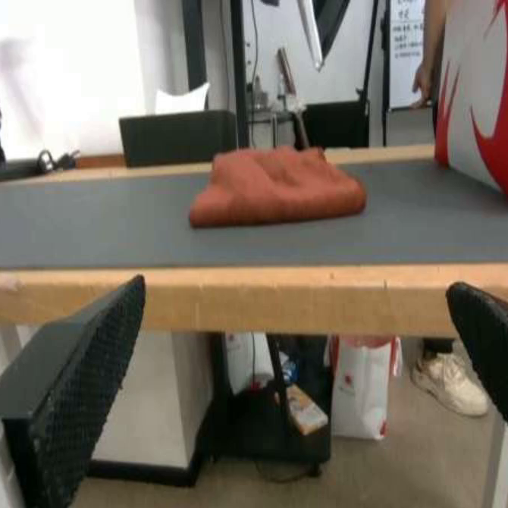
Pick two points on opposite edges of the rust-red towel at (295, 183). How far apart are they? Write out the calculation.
Physical size ≈ 12.6 cm
Edges: (204, 189), (356, 180)
Size in pixels = √((356 − 204)² + (189 − 180)²) = 152 px
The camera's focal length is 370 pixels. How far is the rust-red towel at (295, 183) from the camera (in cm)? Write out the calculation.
Depth = focal length × physical size ÷ size in pixels = 370 × 12.6 ÷ 152 = 30.7 cm
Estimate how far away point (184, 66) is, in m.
1.025
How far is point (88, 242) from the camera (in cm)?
28.1
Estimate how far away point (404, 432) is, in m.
1.234
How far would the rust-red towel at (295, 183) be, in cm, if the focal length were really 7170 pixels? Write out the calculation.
Depth = focal length × physical size ÷ size in pixels = 7170 × 12.6 ÷ 152 = 594.4 cm
